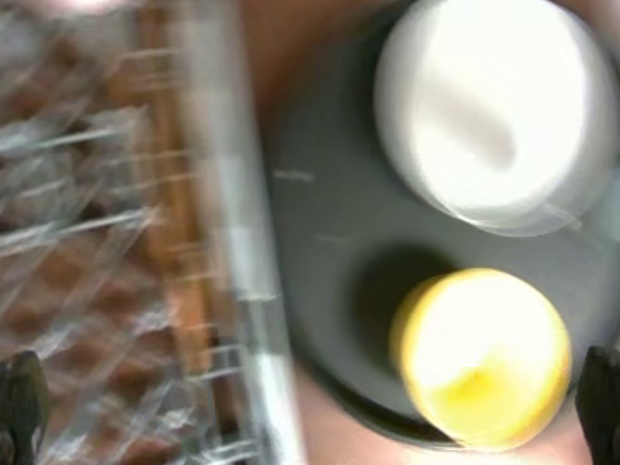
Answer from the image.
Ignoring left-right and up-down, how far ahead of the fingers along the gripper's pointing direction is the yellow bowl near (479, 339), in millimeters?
About 256 mm.

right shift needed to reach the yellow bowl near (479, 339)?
Yes.

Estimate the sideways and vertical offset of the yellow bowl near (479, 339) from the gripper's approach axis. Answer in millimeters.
127 mm right / 220 mm down.

